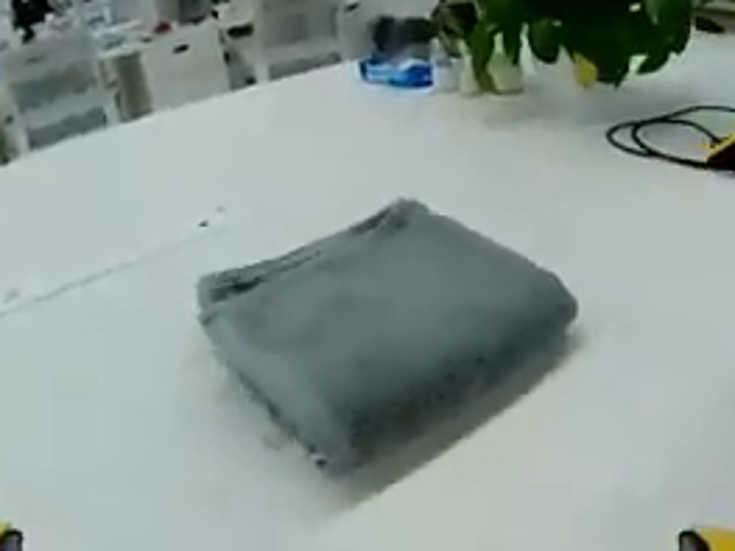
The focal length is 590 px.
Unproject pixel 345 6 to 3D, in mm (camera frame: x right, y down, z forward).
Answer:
(-116, -1347, 2775)

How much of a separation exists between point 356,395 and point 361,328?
0.053 meters

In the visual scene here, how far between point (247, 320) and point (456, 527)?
0.168 metres

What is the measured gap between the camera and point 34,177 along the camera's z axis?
2.698ft

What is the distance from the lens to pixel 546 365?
33.7cm

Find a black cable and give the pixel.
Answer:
(688,127)

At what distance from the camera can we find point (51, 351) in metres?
0.401

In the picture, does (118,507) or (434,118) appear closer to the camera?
(118,507)

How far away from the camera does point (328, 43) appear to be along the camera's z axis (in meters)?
2.827

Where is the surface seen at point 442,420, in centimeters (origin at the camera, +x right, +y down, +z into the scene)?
(4.0, 7.7, 30.9)

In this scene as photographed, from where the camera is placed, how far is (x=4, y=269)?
53.7 cm

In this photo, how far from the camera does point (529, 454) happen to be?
0.280 meters

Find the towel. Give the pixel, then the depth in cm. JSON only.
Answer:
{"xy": [387, 331], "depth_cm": 32.0}

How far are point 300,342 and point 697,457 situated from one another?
21.8cm

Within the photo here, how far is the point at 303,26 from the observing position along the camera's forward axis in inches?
107.38

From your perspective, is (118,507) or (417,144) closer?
(118,507)

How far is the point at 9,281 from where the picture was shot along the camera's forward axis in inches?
20.18

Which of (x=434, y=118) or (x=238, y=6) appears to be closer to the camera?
(x=434, y=118)

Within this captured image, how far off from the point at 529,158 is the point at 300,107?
0.439m
